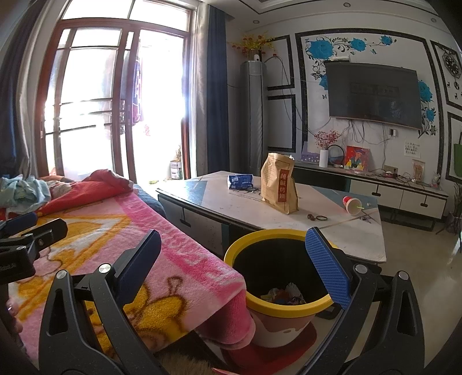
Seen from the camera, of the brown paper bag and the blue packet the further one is the blue packet.
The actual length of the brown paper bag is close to 25 cm.
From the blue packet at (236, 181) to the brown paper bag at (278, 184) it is 41 cm.
